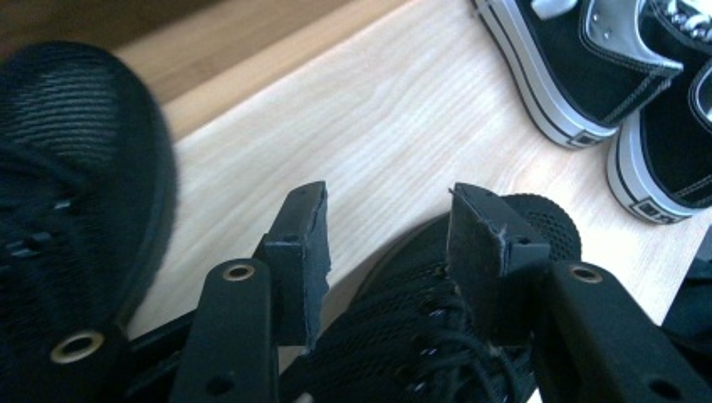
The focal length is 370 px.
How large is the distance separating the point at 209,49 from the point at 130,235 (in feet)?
0.50

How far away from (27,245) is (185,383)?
0.12 m

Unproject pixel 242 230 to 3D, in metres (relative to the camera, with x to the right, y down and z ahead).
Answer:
(-0.067, 0.017, 0.214)

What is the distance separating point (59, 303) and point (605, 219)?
32.2 cm

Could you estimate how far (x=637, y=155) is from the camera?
0.27 meters

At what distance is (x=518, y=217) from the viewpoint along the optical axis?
84mm

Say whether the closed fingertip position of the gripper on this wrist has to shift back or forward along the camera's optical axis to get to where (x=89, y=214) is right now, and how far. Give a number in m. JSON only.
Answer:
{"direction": "forward", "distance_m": 0.027}

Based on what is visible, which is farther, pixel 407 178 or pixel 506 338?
pixel 407 178

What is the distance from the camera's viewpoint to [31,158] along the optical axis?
13.2 cm

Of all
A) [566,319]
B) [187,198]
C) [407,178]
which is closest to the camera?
[566,319]

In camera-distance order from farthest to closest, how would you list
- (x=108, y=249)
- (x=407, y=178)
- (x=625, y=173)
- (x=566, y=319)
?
(x=625, y=173)
(x=407, y=178)
(x=108, y=249)
(x=566, y=319)

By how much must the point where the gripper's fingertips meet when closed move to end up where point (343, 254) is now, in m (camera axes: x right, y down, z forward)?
(-0.017, 0.024, 0.106)

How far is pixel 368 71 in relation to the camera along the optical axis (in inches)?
11.00

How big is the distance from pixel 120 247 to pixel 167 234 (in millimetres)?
54

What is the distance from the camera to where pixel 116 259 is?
0.488 ft

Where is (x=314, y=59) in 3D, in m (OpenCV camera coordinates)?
(-0.031, -0.106, 0.271)

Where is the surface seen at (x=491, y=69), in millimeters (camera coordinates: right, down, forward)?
(114, -112, 306)

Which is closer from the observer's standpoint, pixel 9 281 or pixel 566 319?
pixel 566 319

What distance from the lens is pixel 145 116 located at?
17.9 centimetres

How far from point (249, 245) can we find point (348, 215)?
62 millimetres

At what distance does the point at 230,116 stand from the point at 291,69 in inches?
2.25

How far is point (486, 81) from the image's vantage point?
300 millimetres

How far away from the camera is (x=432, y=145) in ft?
0.87

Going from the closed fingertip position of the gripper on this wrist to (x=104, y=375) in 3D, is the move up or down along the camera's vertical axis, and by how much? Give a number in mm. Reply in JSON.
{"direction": "down", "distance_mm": 18}

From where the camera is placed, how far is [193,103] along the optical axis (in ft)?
0.77

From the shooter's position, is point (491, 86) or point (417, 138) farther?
point (491, 86)

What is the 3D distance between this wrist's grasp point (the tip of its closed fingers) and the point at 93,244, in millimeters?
114
